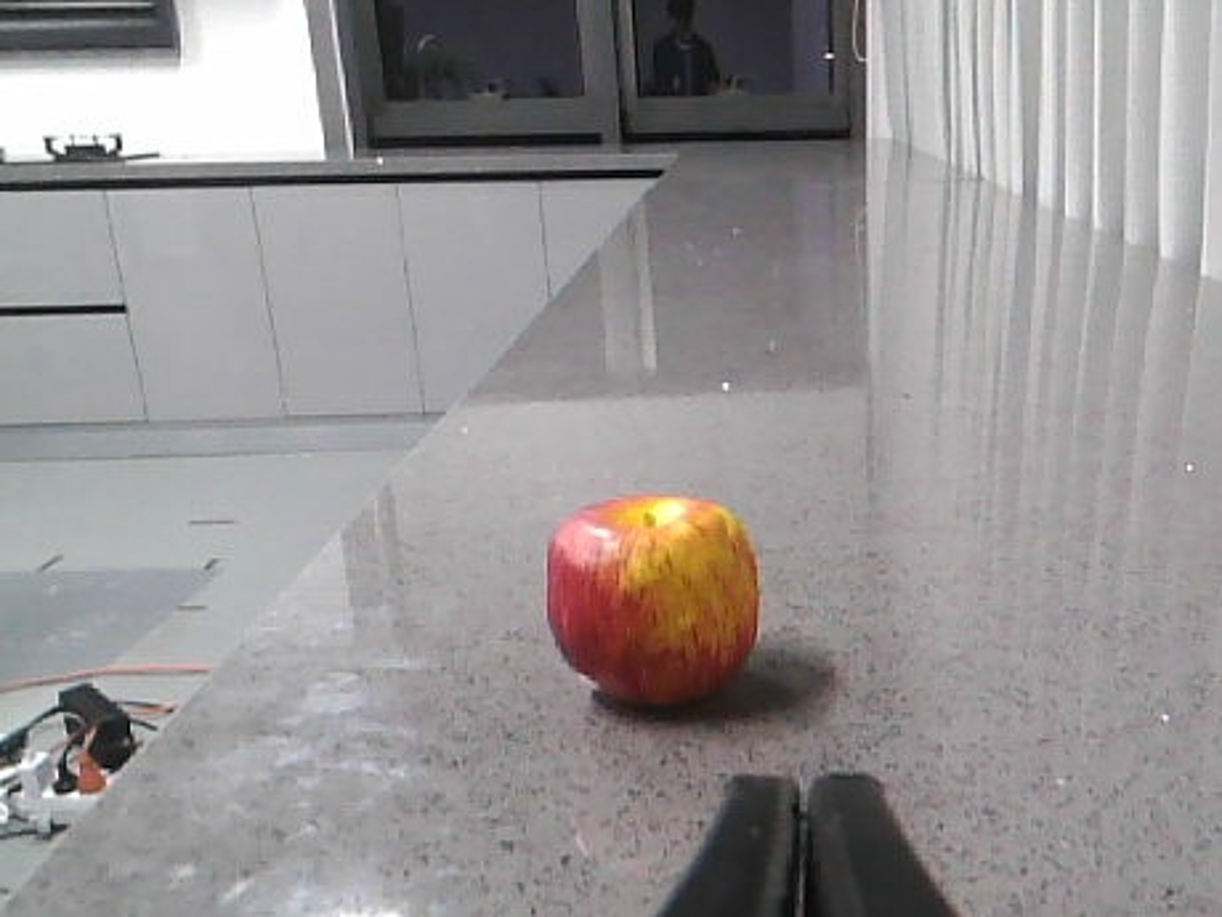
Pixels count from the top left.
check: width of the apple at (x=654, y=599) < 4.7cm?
nope
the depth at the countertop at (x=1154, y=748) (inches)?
16.0in
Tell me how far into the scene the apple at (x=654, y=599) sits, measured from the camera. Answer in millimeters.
418mm
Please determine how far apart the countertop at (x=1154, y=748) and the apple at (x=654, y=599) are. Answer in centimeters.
16.3cm
